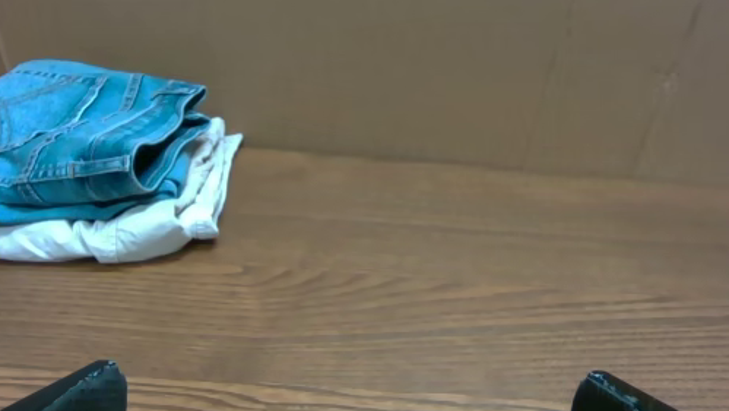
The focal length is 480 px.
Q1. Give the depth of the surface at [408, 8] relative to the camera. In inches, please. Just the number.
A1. 21.1

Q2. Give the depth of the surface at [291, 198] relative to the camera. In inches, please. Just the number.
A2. 20.1

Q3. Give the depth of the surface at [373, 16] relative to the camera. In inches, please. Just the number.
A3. 21.3

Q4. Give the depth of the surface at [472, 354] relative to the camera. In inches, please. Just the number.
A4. 13.1

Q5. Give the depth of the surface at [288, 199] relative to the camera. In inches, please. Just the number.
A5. 19.9

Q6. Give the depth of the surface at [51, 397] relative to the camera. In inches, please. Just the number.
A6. 2.9

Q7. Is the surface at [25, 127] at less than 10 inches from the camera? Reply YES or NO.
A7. NO

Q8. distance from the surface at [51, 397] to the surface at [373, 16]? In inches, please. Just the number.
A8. 20.9

